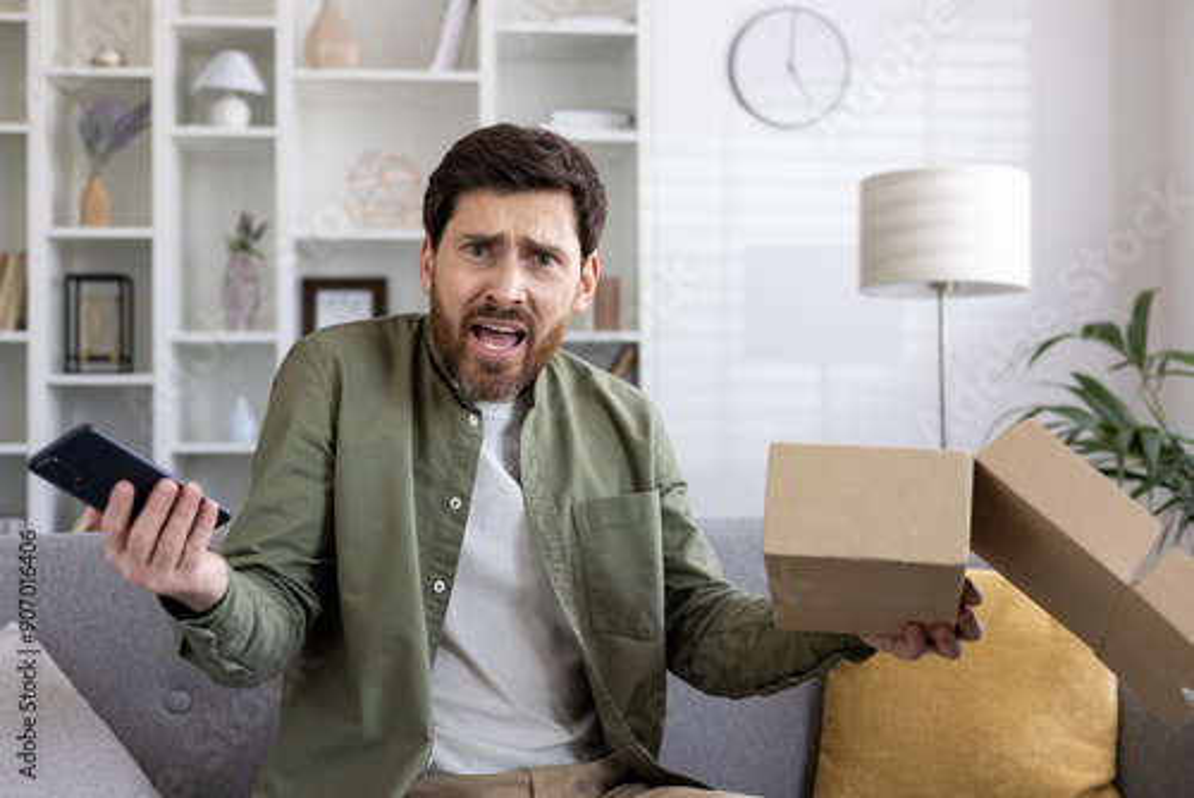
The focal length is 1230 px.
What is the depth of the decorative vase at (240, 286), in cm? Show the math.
Edge pixels: (240, 250), (240, 331)
True span ≈ 22.3 cm
Span in the image = 331 − 250 = 81 px
Depth = focal length × true span / span in the image = 1230 × 22.3 / 81 = 338.6 cm
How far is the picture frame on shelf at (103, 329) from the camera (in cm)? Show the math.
Edge pixels: (98, 274), (98, 372)
True span ≈ 27.3 cm
Span in the image = 372 − 274 = 98 px
Depth = focal length × true span / span in the image = 1230 × 27.3 / 98 = 342.6 cm
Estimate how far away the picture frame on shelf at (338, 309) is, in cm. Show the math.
Edge pixels: (301, 306), (387, 306)
True span ≈ 24.8 cm
Span in the image = 387 − 301 = 86 px
Depth = focal length × true span / span in the image = 1230 × 24.8 / 86 = 354.7 cm
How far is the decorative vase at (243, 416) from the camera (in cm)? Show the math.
Edge pixels: (241, 395), (241, 443)
True span ≈ 13.3 cm
Span in the image = 443 − 395 = 48 px
Depth = focal length × true span / span in the image = 1230 × 13.3 / 48 = 340.8 cm
